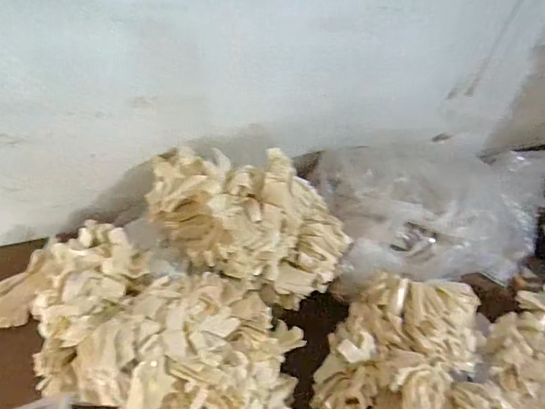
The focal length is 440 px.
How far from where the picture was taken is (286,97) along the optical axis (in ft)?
2.624

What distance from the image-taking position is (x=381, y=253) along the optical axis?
724 mm

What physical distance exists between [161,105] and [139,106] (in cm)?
3.6

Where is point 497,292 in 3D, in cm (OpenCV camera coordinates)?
(44.6, 17.4, 86.6)

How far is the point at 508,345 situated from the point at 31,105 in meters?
0.848

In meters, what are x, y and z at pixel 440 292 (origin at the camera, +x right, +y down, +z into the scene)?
(0.269, 0.140, 0.699)

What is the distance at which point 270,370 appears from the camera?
62.1cm

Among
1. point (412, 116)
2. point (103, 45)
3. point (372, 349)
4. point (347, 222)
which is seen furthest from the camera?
point (412, 116)

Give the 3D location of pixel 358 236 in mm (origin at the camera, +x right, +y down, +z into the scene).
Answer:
(152, 57, 776)

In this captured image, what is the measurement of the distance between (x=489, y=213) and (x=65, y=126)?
72.4cm

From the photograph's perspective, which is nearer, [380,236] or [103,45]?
[103,45]

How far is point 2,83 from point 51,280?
0.974 ft

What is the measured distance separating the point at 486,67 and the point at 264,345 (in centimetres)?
62.6

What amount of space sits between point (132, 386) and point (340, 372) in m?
0.320

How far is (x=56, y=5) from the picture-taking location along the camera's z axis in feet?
1.855

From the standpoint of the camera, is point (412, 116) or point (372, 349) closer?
point (372, 349)

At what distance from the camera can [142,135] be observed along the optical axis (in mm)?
753

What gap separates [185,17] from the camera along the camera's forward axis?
0.668 metres

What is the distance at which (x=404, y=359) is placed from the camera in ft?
2.249

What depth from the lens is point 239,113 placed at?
780mm

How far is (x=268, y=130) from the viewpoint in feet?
2.679

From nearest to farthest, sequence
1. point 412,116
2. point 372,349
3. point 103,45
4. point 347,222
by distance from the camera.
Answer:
point 103,45 → point 372,349 → point 347,222 → point 412,116

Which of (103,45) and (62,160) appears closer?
(103,45)
